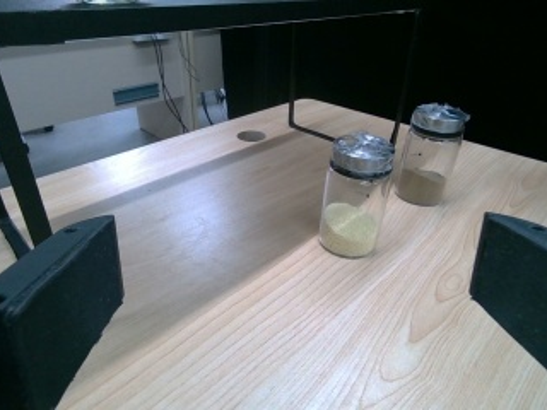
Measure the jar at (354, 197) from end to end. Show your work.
Actual span ~ 13.1 cm
Endpoints: (343, 254), (367, 134)
Apparent span = sqrt((367 - 343)**2 + (254 - 134)**2) = 122 px
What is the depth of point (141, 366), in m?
0.287
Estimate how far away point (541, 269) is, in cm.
7.5
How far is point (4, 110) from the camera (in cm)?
21.1
